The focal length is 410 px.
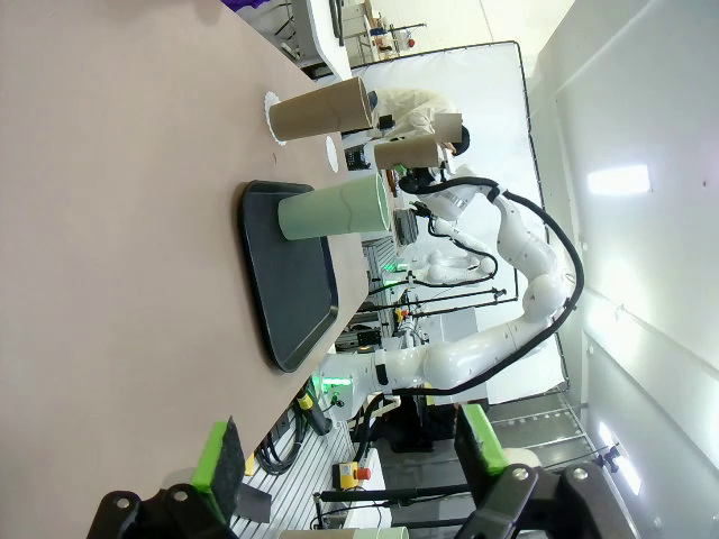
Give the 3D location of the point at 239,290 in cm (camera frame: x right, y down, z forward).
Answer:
(-13.4, 1.6, 46.7)

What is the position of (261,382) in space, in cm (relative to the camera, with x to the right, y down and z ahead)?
(-11.3, 12.8, 47.6)

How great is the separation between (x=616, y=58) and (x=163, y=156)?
12.084 feet

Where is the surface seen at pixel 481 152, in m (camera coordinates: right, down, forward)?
(1.118, -1.097, 3.350)

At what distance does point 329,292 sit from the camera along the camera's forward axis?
33.53 inches

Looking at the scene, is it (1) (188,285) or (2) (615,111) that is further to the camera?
(2) (615,111)

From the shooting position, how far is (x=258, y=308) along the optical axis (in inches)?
19.67

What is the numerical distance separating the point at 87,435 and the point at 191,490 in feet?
0.593

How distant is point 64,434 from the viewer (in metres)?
0.191

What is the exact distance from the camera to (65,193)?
22.4 centimetres

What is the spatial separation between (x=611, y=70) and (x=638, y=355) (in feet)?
8.163

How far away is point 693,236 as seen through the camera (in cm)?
211.4

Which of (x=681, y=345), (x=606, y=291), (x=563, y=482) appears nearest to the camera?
(x=563, y=482)

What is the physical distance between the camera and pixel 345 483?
3.360ft

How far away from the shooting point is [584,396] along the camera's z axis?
380.3cm

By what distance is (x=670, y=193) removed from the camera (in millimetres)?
2306

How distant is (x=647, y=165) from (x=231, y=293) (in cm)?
333.1

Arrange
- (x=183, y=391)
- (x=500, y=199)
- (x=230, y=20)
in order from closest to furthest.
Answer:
1. (x=183, y=391)
2. (x=230, y=20)
3. (x=500, y=199)

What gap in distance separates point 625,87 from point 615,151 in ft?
1.964

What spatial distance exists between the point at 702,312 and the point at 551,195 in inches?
87.40

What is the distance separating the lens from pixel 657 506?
2.374 m

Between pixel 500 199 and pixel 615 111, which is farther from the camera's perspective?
pixel 615 111
